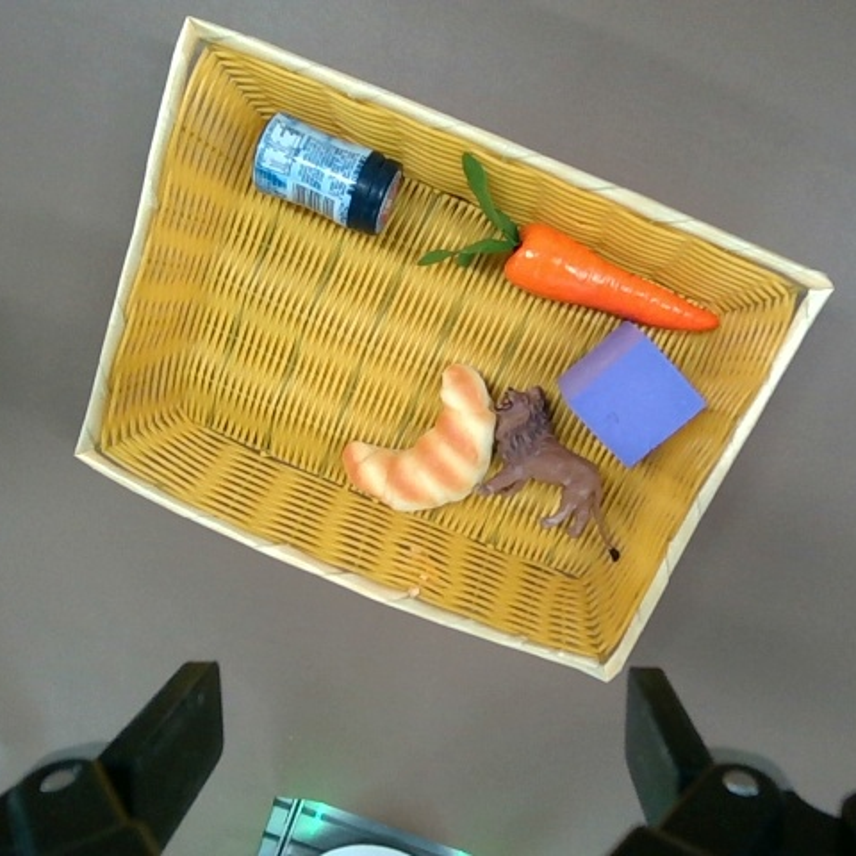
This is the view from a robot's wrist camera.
Determine the physical width of the yellow basket @ (277, 334). A rough figure will do. Don't use digits. fifteen inches
6 inches of clearance, enough for the blue-white label @ (304, 164)? yes
Okay, the blue-white label @ (304, 164) versus the yellow basket @ (277, 334): which one's closer to the camera? the blue-white label
Depth reading at the toy carrot @ (550, 263)? A rough figure will do. Don't use digits. seventeen inches
